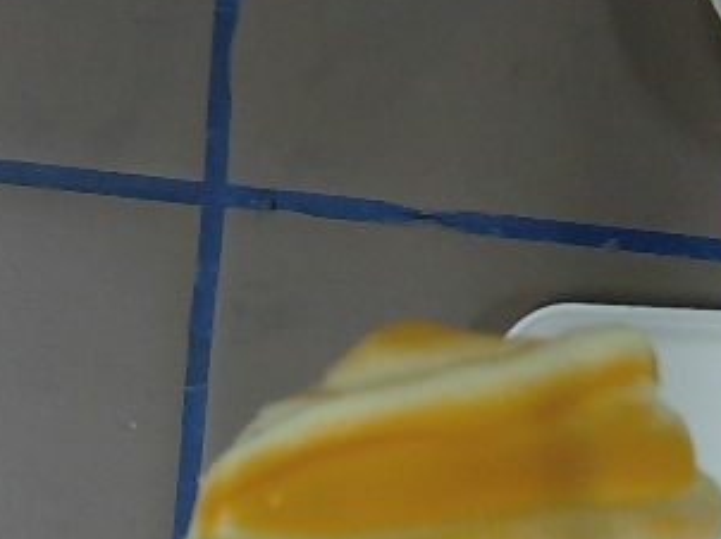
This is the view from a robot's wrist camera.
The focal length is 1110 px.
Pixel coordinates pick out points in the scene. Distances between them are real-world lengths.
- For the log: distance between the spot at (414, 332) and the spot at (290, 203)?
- 34.2 cm
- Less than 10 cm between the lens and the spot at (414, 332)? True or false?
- false
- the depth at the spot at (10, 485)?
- 48.0 cm
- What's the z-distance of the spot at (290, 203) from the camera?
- 48.4 cm
